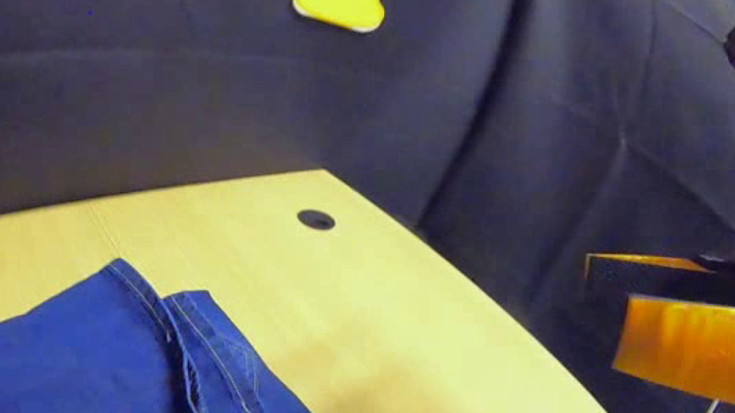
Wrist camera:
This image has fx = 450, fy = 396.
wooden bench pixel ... (397, 352)
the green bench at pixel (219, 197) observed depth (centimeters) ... Not found.
